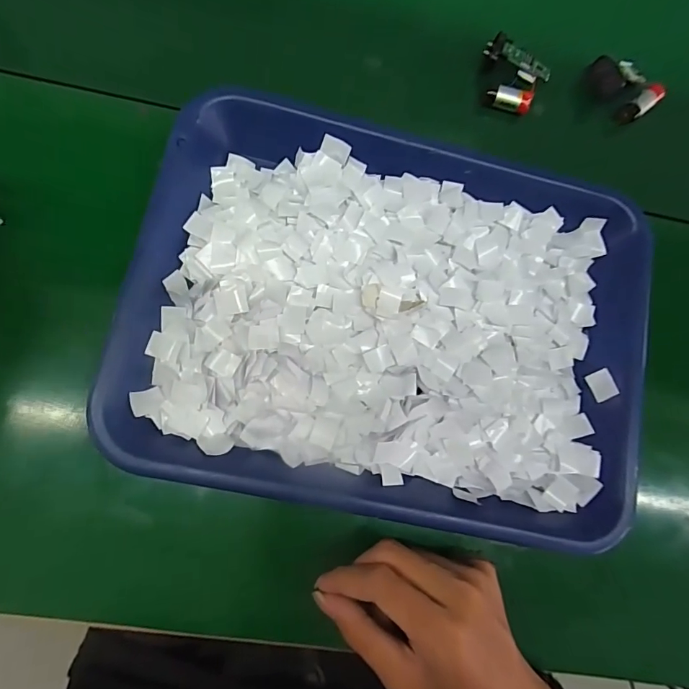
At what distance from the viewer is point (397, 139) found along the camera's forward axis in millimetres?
297

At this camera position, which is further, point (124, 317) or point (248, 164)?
point (248, 164)

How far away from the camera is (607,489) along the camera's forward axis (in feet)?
0.926

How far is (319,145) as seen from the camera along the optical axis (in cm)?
30.3

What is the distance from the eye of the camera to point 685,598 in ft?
1.041

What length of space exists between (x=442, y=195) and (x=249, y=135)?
144 mm

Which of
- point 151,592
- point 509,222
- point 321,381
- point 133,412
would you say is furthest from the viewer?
point 151,592

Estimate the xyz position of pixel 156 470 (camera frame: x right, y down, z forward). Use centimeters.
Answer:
(-10.3, 6.9, 23.8)

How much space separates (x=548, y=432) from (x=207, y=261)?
255mm

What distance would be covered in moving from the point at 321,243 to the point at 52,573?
327 mm

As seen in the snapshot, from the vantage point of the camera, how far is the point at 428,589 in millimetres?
231

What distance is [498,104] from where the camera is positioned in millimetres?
347

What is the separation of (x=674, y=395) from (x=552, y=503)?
450 mm

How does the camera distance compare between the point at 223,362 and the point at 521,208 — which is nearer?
the point at 223,362

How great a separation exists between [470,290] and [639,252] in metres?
0.126

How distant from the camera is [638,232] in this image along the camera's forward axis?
31.1cm

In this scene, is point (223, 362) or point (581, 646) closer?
point (223, 362)

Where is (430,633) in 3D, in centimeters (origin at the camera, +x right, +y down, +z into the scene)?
(4.3, 14.6, 21.9)

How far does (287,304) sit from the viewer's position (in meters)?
0.286

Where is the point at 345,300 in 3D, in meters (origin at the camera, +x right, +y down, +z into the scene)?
(0.001, -0.030, 0.295)

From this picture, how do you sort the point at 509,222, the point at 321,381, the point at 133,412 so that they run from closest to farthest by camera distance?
the point at 133,412 < the point at 321,381 < the point at 509,222

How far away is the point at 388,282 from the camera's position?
29.9 cm

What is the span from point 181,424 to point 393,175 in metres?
0.221
